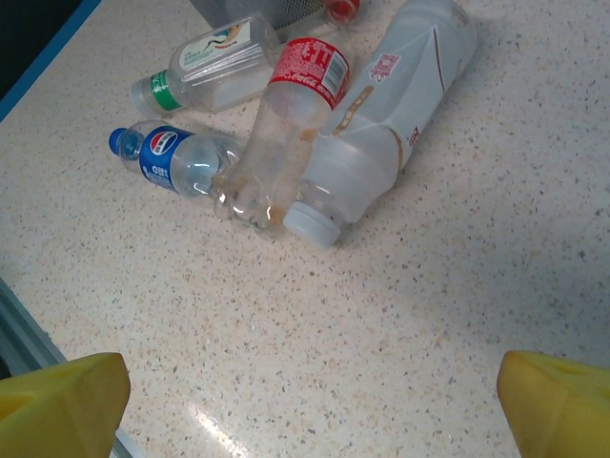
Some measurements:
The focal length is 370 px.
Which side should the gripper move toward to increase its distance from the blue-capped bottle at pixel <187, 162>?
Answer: right
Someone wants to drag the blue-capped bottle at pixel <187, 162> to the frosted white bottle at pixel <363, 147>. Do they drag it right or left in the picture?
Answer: right
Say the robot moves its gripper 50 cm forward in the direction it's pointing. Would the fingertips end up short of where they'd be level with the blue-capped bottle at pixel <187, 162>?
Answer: no
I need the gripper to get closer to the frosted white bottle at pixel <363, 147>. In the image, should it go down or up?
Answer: up
